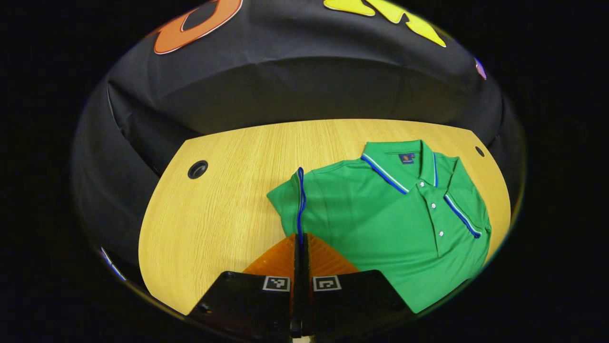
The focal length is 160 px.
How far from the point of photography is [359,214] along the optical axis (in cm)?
18.5

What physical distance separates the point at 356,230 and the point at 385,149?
0.18 metres

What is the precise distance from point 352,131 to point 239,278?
339 mm

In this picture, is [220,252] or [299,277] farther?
[220,252]

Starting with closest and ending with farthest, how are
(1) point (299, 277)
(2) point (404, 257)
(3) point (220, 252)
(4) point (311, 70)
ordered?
(1) point (299, 277)
(2) point (404, 257)
(3) point (220, 252)
(4) point (311, 70)

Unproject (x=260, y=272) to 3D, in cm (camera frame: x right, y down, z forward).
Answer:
(-2.7, 7.1, 7.6)

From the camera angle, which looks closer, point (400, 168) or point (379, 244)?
point (379, 244)

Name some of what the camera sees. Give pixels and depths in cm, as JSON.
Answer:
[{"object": "wooden table", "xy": [223, 200], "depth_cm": 21.9}]

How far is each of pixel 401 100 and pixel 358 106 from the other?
0.12 m

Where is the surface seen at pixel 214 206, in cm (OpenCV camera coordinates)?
(-14.3, 5.9, 21.1)

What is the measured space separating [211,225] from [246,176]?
0.361 feet

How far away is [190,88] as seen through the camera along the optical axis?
0.727 feet

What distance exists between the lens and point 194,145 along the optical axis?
1.118ft

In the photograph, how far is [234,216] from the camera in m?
0.20

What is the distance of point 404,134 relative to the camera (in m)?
0.30

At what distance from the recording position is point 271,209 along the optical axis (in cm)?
20.4

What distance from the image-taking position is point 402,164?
23.3 cm

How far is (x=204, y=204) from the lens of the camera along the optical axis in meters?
0.21
